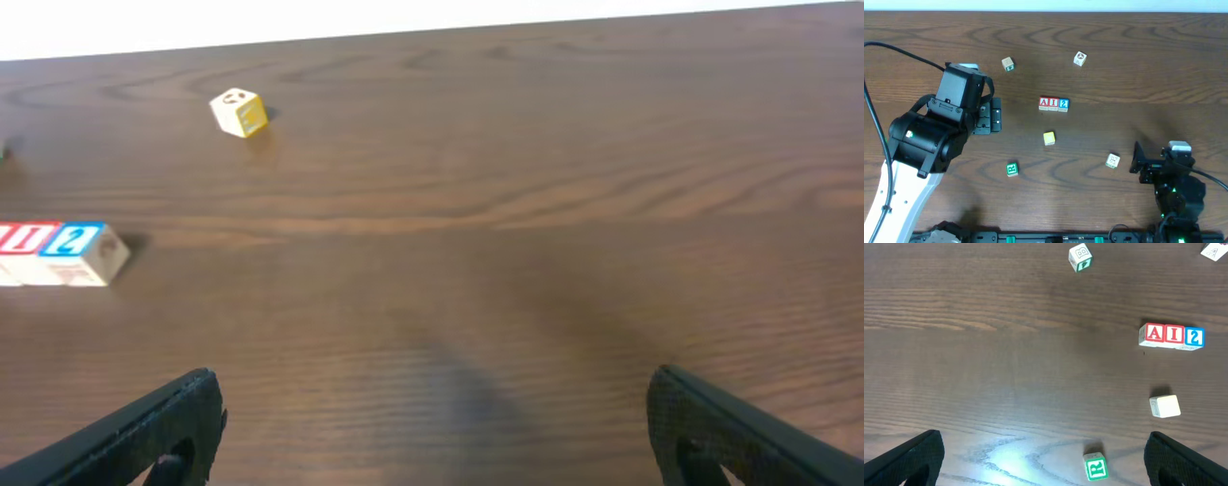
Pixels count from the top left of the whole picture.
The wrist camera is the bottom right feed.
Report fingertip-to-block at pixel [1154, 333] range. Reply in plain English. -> About 31.6 centimeters from the block at pixel [1154, 333].
